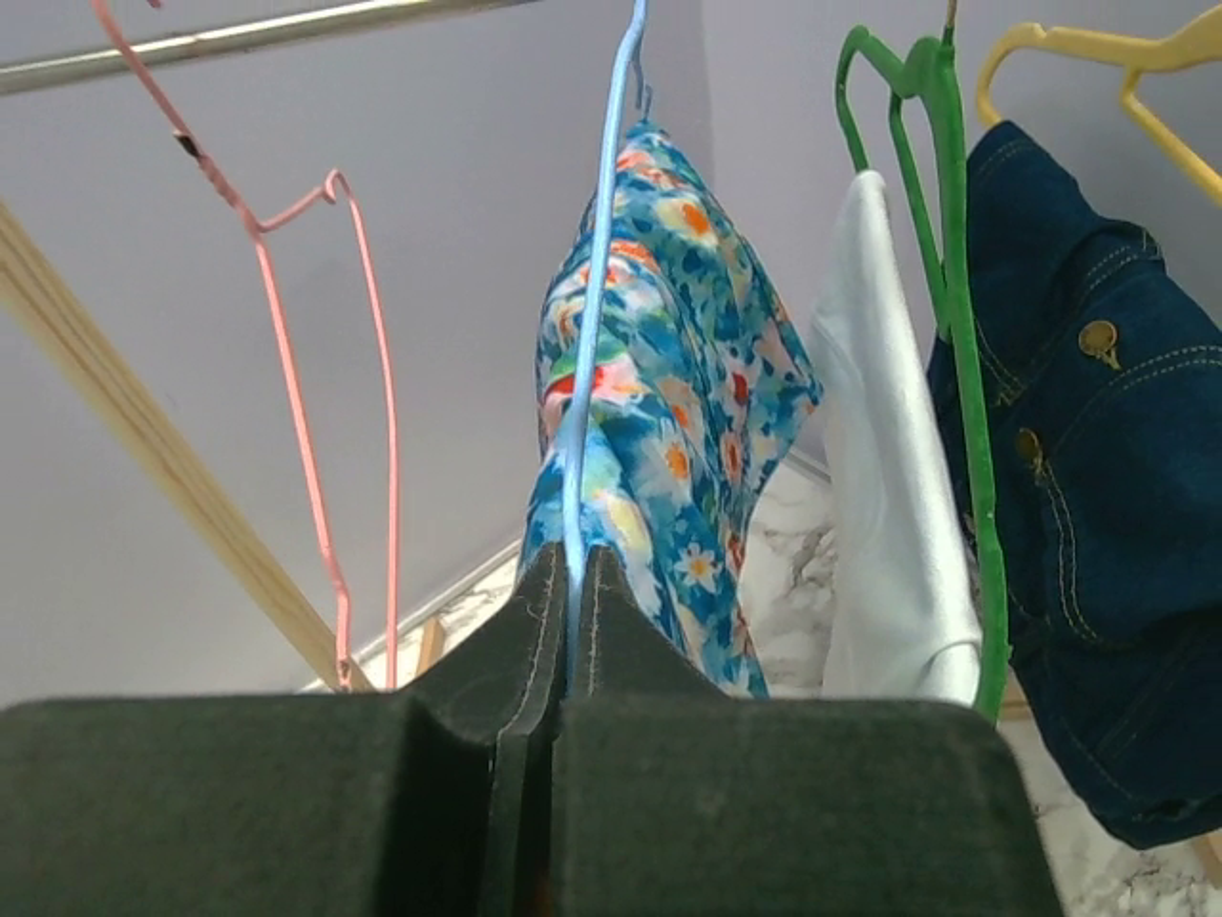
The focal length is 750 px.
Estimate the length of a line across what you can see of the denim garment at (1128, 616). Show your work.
Actual size ≈ 34.4 cm
Opposite edges: (1083, 199), (1154, 844)
Size in the image = sqrt((1154 - 1083)^2 + (844 - 199)^2) = 649 px
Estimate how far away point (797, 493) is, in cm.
80.7
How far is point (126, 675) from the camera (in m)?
0.60
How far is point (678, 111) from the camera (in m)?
0.70
